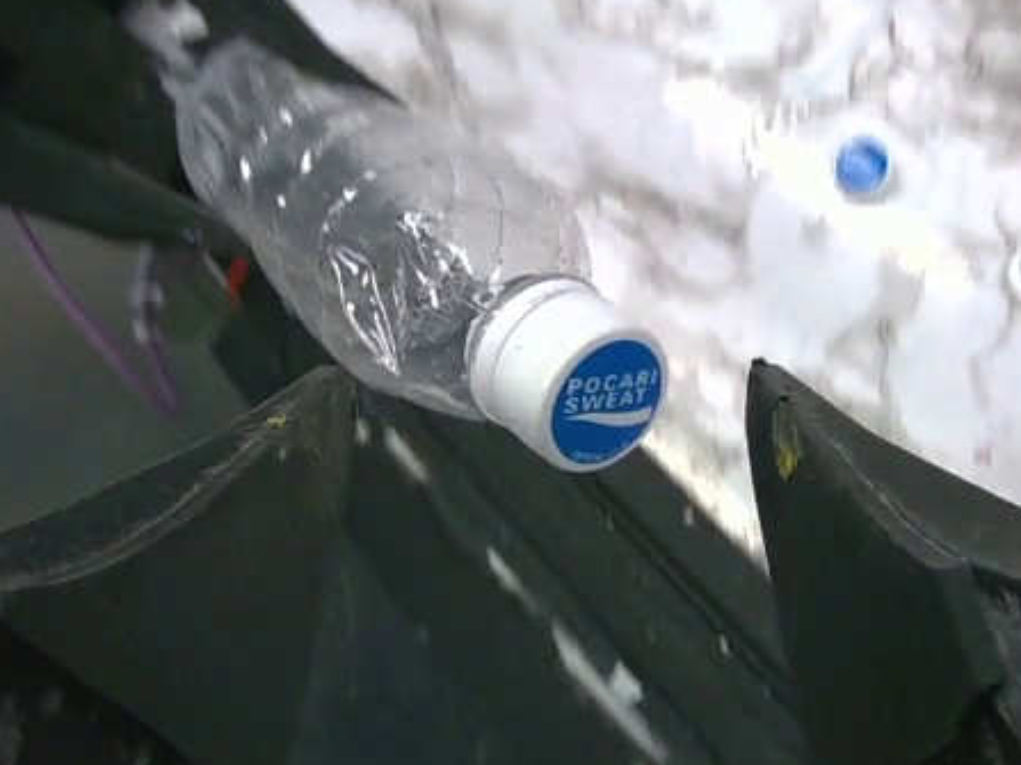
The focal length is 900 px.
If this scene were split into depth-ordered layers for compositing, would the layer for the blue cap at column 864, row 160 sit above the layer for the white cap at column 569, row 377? No.
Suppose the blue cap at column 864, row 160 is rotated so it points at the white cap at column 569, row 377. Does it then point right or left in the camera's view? Left.
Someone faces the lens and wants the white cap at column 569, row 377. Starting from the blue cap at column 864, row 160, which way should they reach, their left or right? Right.
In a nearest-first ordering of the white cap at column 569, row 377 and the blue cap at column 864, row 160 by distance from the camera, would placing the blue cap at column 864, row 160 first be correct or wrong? Wrong.
